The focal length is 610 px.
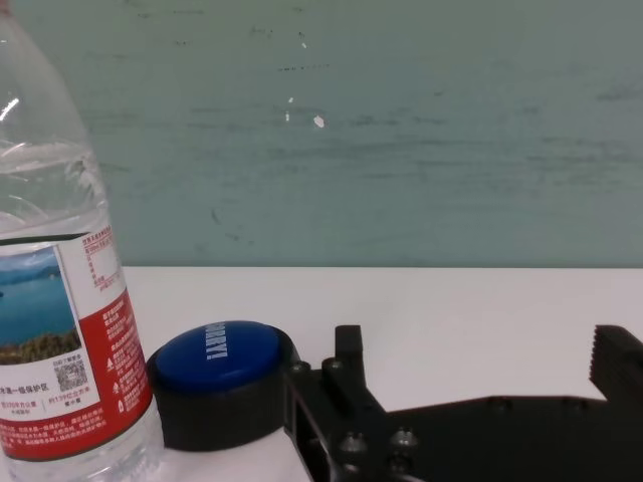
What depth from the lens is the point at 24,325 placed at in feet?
0.72

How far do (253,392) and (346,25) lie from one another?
0.29 m

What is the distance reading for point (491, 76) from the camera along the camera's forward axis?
43.8 cm

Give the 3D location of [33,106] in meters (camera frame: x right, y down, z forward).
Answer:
(-0.107, -0.051, 0.221)

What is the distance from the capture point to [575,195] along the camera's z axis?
450 mm

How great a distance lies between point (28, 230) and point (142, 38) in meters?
0.33

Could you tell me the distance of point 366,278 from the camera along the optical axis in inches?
19.17

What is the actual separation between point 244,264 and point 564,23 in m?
0.32

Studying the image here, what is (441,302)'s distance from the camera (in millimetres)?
432

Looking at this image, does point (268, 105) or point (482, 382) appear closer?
point (482, 382)

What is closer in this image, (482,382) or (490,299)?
(482,382)

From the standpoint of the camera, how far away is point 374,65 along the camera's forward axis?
457mm

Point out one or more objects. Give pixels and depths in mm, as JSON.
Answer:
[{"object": "button", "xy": [216, 367], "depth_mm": 295}, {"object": "bottle", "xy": [60, 332], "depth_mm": 226}]

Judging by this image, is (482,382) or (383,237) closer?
(482,382)

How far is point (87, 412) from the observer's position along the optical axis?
9.37 inches

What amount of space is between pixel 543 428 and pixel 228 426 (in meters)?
0.21

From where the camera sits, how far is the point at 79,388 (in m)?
0.23

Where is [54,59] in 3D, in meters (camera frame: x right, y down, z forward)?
(-0.237, -0.163, 0.528)
